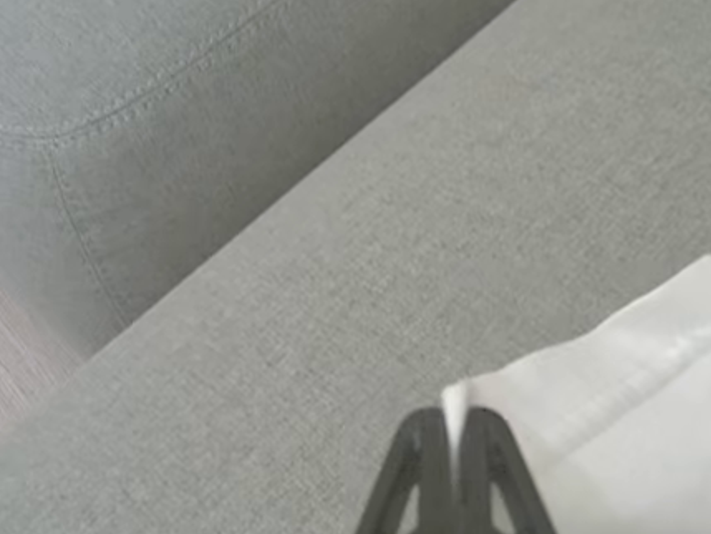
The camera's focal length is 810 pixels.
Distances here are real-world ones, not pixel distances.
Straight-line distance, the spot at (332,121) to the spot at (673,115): 227 mm.
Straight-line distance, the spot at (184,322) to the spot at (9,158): 193 mm.
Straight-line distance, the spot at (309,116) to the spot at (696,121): 236 mm.
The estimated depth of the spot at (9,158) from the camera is 425 mm.
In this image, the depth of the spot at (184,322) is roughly 284 mm.
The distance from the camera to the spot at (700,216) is 233 mm.
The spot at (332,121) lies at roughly 455 mm from the camera.
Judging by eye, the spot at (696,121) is 257 mm from the camera.
